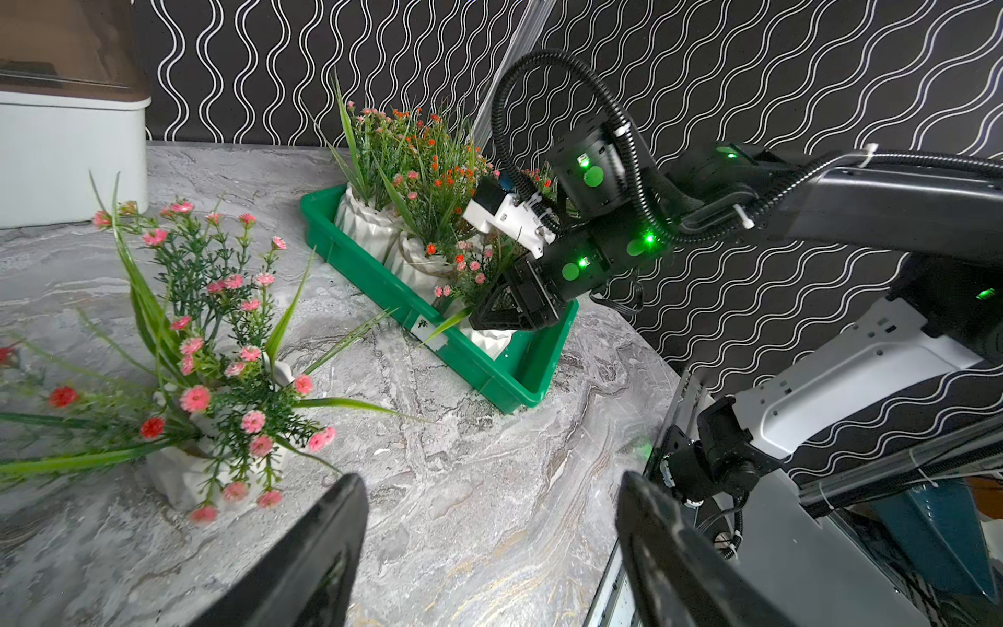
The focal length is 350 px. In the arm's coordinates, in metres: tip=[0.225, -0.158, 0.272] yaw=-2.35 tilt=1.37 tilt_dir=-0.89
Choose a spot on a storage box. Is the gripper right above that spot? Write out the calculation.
Storage box: pixel (489, 374)
Going straight down, the gripper lands: below the image
Offset right in the image ≈ 0.104 m
Offset up in the image ≈ 0.222 m
Image right, in the arm's axes = (cos(yaw), sin(yaw)) = (cos(-2.35), sin(-2.35)) = (-0.703, -0.711)
Image up, in the arm's axes = (-sin(yaw), cos(yaw)) = (0.711, -0.703)
Move = offset right × image right + offset up × image up = 0.104 × (-0.703, -0.711) + 0.222 × (0.711, -0.703) = (0.085, -0.230) m
Target = tip + move = (0.225, -0.158) + (0.085, -0.230) = (0.310, -0.388) m
Distance to move = √(0.085² + (-0.230)²) = 0.245 m
Lined up (within 0.02 m)? 0.245 ≥ 0.02, so no
